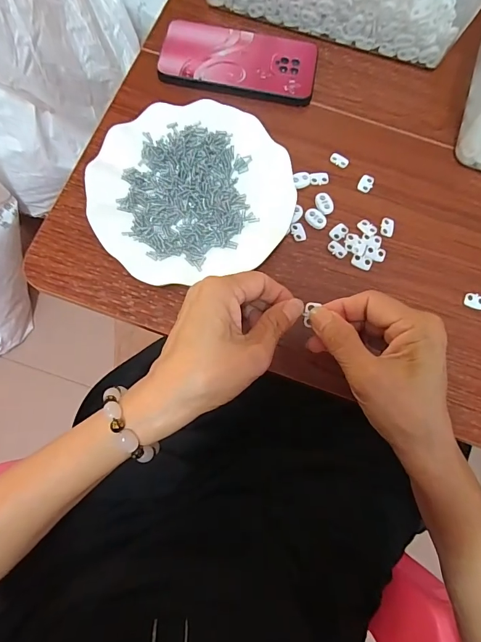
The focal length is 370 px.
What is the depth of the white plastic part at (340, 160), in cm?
38.2
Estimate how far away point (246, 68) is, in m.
0.395
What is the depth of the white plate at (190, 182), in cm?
35.2
